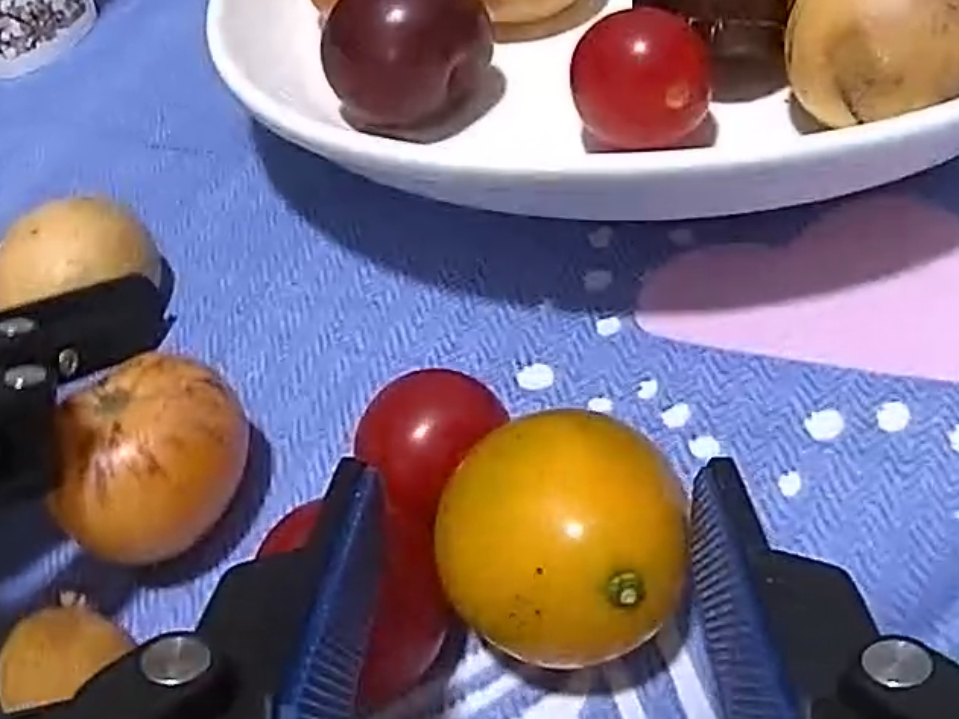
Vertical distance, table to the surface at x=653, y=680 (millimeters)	0
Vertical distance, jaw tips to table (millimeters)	23
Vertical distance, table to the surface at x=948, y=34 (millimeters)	40
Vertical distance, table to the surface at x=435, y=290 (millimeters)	0
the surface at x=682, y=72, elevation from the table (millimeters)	32
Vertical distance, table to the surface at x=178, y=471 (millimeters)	22
